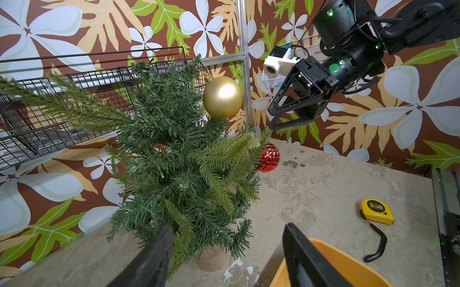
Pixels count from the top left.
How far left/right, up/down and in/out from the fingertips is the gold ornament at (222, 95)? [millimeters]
Left: 8 mm, up: 44 mm and forward: 155 mm.

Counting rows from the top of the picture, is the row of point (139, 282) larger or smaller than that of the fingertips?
Larger.

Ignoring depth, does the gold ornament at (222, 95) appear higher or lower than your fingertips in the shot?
Higher.

